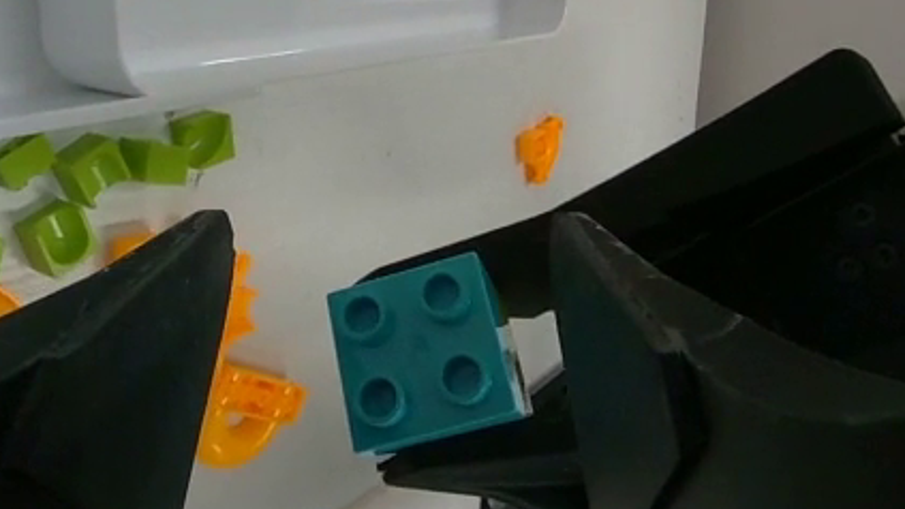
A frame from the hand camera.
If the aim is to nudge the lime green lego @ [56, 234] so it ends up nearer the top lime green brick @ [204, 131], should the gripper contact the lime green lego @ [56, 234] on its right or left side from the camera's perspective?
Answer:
Left
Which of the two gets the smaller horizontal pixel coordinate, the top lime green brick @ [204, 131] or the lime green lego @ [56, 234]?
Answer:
The lime green lego
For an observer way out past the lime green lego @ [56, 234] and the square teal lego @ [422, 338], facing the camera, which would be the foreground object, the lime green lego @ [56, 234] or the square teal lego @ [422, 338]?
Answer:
The lime green lego
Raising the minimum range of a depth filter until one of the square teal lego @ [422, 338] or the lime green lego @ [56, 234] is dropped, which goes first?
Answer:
The square teal lego
